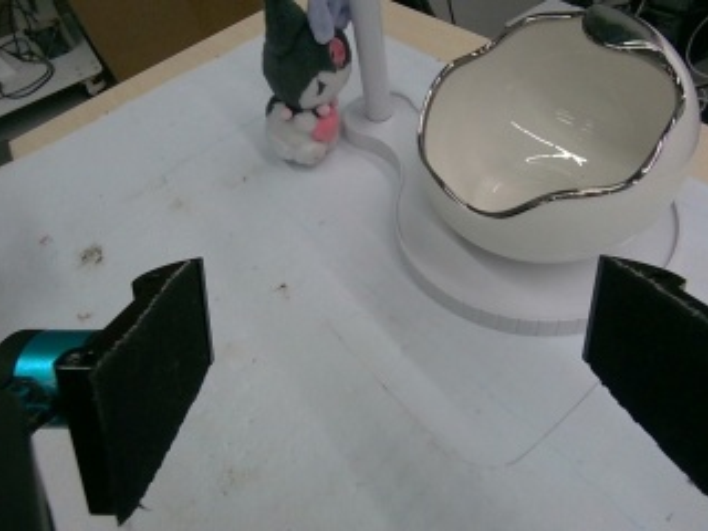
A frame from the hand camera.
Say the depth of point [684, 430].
77 millimeters
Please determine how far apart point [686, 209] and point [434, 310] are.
170 millimeters
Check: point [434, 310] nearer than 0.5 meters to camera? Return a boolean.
true
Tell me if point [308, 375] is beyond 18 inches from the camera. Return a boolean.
false
